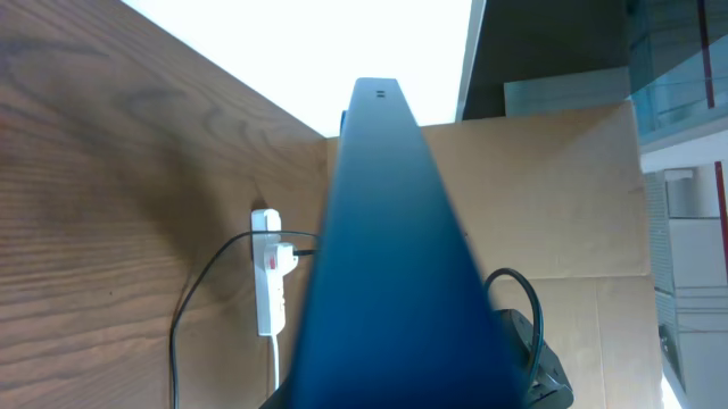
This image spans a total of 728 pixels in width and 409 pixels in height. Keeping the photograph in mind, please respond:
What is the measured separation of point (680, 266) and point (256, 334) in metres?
3.687

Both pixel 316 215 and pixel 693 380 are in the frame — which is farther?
pixel 693 380

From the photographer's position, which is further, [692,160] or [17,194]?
[692,160]

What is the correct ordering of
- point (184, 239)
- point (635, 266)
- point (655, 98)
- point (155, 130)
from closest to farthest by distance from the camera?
point (155, 130) < point (184, 239) < point (635, 266) < point (655, 98)

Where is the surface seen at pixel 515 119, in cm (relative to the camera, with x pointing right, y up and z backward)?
(36.5, 20.9, -90.6)

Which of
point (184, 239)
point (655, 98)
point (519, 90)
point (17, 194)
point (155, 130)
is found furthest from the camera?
point (655, 98)

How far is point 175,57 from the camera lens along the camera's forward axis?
447 millimetres

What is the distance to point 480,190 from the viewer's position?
3.024ft

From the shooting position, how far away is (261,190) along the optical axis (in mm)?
645

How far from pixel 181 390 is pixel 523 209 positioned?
792mm

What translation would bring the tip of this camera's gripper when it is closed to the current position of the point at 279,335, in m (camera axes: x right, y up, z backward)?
(-0.157, -0.201, -0.565)

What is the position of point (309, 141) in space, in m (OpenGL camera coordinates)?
(-0.142, 0.157, -0.919)

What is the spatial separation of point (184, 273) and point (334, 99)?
46.0 cm

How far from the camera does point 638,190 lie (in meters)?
0.856

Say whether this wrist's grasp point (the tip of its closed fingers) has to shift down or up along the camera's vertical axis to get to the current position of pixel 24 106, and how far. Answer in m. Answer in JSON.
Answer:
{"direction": "up", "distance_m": 0.108}

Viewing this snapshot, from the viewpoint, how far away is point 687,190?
303.3cm

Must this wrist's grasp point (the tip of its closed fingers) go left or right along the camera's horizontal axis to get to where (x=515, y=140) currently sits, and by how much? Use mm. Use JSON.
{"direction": "right", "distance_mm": 366}

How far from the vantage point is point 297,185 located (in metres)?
0.819

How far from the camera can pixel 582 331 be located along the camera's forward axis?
87.4 cm

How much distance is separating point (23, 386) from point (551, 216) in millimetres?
937

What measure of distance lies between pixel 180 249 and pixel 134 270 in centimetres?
6.9

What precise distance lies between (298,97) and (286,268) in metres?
0.334

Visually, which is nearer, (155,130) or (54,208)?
(54,208)

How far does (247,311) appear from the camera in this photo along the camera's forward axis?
569mm

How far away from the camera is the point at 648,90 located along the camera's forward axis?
2.925m

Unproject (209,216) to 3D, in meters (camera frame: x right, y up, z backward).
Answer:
(-0.211, -0.016, -0.494)

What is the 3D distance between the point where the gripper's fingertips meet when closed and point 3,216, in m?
0.303
